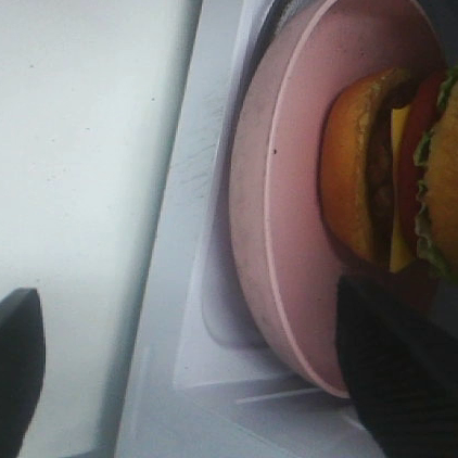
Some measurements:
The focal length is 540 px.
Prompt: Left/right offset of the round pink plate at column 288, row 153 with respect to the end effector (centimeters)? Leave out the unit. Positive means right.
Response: +5.4

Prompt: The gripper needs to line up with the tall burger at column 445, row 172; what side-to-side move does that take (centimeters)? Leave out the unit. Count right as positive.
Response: +11.0

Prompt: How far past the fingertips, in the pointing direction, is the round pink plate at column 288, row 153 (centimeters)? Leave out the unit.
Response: 15.0

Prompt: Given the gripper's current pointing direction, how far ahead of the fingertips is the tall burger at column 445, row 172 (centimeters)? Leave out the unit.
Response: 10.8

